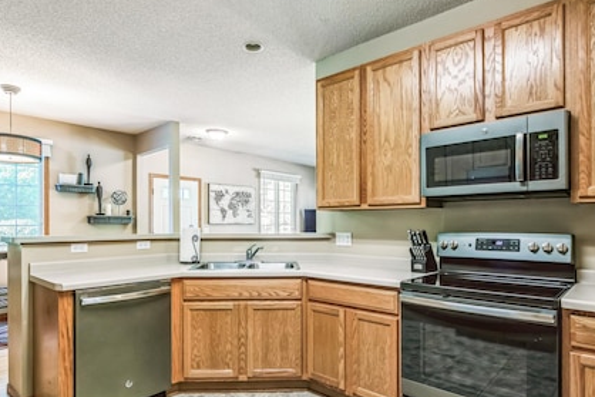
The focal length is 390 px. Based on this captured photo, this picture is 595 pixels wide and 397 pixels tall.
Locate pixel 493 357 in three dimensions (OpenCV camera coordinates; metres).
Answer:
(0.92, 0.75, 1.81)

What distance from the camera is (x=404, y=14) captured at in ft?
8.61

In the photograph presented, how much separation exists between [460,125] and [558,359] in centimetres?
130

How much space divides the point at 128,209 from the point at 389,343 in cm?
495

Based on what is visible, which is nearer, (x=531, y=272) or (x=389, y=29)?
(x=531, y=272)

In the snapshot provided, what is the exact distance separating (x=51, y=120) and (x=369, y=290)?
4932mm

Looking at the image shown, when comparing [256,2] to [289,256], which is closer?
[256,2]

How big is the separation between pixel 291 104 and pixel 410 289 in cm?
304

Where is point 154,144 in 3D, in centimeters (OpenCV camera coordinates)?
(-208, -78, 569)

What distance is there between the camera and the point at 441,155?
91.5 inches

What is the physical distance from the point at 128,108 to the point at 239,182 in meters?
3.18

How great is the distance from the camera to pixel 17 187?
194 inches

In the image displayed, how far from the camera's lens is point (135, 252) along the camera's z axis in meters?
2.97

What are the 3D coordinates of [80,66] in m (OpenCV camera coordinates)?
(-1.87, -1.14, 3.40)

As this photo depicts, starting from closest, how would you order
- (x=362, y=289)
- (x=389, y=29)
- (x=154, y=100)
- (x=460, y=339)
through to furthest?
(x=460, y=339) < (x=362, y=289) < (x=389, y=29) < (x=154, y=100)

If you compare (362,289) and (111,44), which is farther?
(111,44)

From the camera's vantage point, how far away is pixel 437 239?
8.31ft

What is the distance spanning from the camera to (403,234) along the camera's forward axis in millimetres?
2810

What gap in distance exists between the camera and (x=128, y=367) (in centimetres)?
234

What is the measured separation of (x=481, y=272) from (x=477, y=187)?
52cm

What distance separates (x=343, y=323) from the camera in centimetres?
243

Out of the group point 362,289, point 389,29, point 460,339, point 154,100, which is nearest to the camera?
point 460,339

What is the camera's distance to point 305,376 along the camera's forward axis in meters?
2.62
